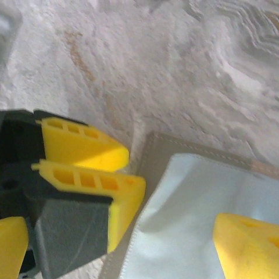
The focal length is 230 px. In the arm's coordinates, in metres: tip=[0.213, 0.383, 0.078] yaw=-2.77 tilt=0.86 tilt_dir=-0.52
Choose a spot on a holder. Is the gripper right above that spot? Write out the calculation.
Holder: pixel (204, 226)
Where the gripper would land: (162, 214)
Gap right in the picture ≈ 0.020 m
Gap up in the picture ≈ -0.007 m
Picture right, in the arm's axes = (cos(yaw), sin(yaw)) = (cos(-2.77), sin(-2.77)) = (-0.932, -0.363)
Picture up, in the arm's axes = (-sin(yaw), cos(yaw)) = (0.363, -0.932)
Move = gap right × picture right + gap up × picture up = 0.020 × (-0.932, -0.363) + (-0.007) × (0.363, -0.932) = (-0.021, -0.001) m
New position = tip + move = (0.213, 0.383) + (-0.021, -0.001) = (0.192, 0.382) m
Distance to move = √((-0.021)² + (-0.001)²) = 0.021 m
Lined up (within 0.02 m)? 0.021 ≥ 0.02, so no
